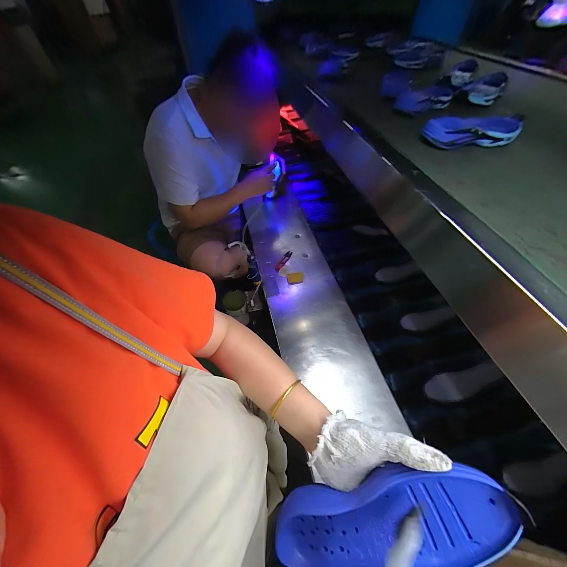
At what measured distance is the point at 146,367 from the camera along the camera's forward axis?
182 mm

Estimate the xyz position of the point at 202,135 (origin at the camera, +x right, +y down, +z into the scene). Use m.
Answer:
(-0.272, -0.498, 0.805)

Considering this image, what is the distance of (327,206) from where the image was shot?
113.2cm

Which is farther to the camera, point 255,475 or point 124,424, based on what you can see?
point 255,475

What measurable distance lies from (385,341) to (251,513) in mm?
607

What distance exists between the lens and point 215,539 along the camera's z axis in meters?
0.19

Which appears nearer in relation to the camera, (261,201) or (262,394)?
(262,394)

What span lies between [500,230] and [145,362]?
439 mm

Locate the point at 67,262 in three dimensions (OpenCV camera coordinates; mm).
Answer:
(-141, -14, 156)

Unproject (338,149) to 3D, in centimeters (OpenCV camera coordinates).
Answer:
(23.5, -57.5, 102.6)

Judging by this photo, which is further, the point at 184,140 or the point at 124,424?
the point at 184,140

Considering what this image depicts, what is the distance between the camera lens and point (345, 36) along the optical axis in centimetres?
101.6

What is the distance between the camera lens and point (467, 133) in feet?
1.45

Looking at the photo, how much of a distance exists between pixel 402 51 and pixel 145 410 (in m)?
1.43

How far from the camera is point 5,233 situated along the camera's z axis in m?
0.14

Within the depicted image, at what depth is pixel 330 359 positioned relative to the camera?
0.65 meters

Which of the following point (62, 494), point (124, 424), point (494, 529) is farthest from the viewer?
point (494, 529)

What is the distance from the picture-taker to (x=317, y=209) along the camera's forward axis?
1.14 metres

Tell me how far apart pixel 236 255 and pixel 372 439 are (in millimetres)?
778

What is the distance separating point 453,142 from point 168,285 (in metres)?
0.56

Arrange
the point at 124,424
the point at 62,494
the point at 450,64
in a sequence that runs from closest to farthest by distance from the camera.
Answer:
1. the point at 62,494
2. the point at 124,424
3. the point at 450,64

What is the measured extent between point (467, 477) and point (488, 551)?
6.9 centimetres

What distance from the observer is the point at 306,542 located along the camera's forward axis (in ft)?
0.89
